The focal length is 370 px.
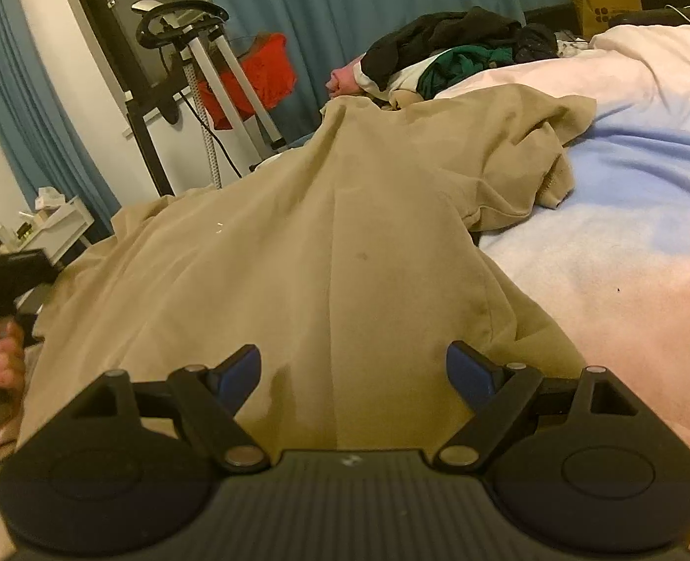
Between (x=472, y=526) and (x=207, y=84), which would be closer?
(x=472, y=526)

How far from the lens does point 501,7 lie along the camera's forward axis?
3.343 ft

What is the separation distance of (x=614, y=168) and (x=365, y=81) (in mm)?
950

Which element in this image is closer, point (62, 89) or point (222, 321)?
point (222, 321)

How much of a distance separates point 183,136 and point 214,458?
1.71 meters

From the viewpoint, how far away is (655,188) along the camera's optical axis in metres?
0.15

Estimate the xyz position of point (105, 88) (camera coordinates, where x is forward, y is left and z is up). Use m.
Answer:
(1.306, 1.167, 0.907)

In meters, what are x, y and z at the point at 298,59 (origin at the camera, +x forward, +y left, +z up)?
(1.190, 0.179, 0.824)

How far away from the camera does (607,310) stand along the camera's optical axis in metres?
0.12

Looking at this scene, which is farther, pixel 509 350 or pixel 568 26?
pixel 568 26

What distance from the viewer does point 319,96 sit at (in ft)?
4.20

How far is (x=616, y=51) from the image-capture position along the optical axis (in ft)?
0.97

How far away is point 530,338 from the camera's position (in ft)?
0.40

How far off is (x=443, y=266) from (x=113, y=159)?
1910mm

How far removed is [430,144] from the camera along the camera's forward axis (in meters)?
0.24

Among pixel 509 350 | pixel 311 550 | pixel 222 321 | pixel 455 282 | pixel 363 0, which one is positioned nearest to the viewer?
pixel 311 550

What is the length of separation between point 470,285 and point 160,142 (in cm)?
172.4

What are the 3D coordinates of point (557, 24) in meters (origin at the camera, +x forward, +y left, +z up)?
(1.006, -0.843, 1.011)

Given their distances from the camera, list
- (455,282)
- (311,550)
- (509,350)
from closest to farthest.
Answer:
(311,550) < (509,350) < (455,282)

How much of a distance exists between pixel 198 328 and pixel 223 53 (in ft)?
3.36

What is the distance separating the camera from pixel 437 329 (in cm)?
14.2

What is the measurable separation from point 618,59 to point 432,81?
644 mm

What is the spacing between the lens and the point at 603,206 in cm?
16.6
